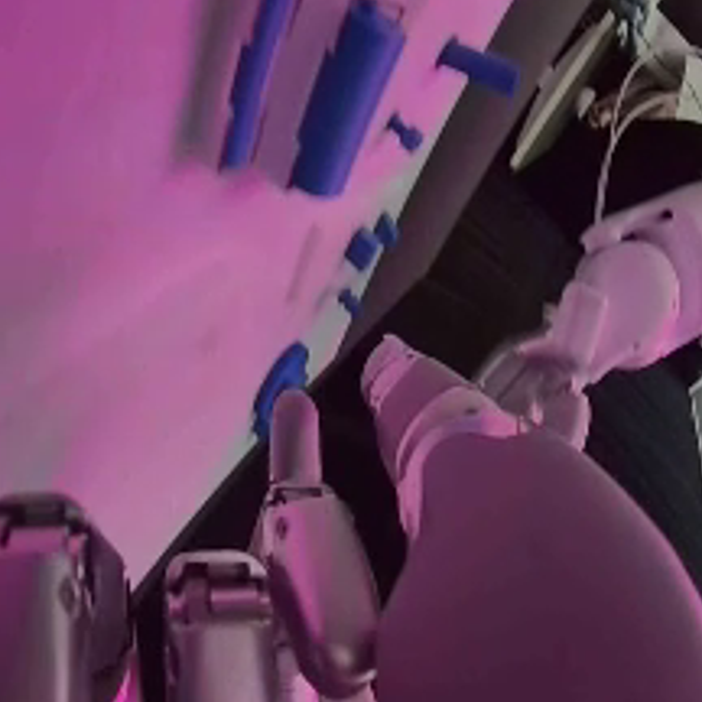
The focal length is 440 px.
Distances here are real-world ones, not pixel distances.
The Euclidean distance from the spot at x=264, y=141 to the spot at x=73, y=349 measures 8.5 cm.
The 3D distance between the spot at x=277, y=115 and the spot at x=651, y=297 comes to 30.4 cm.
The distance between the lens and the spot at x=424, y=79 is 24.9 cm.
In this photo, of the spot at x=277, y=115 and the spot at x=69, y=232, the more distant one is the spot at x=277, y=115.
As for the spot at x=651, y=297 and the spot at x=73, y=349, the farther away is the spot at x=651, y=297.
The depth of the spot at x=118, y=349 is 15.9 cm.
